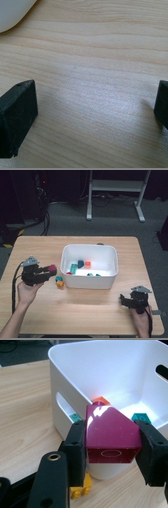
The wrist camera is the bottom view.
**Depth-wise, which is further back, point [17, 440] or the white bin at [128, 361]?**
white bin at [128, 361]

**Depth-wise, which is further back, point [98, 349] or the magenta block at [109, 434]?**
point [98, 349]

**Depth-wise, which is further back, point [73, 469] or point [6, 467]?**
point [6, 467]

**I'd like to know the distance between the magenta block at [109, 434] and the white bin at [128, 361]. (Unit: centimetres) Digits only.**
29.5

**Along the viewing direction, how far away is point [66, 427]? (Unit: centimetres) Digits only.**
24.1

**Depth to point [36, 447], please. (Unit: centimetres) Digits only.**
27.7

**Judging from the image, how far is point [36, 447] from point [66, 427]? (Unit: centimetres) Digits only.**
7.5

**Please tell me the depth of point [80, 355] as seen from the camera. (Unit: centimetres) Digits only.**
25.2

